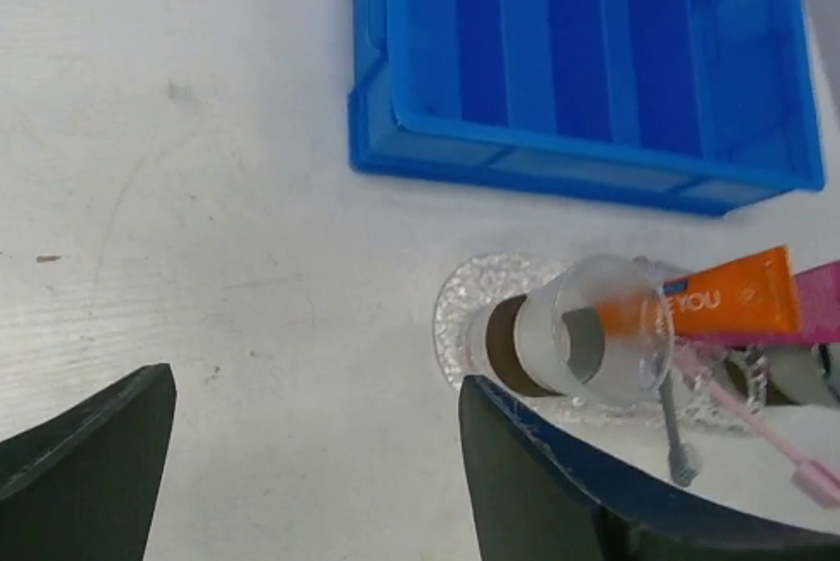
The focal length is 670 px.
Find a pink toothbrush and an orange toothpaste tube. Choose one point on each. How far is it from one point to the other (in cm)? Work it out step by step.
Pink toothbrush: at (813, 476), depth ≈ 37.9 cm
Orange toothpaste tube: at (745, 294), depth ≈ 36.7 cm
Difference across the image ≈ 11.4 cm
Depth difference = 37.9 − 36.7 = 1.2 cm
Total distance = √(difference across the image² + depth difference²) = √(11.4² + 1.2²) = 11.5 cm
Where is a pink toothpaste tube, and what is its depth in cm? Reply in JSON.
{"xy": [834, 319], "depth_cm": 37.0}
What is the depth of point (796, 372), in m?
0.424
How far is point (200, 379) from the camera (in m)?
0.392
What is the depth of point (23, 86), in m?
0.384
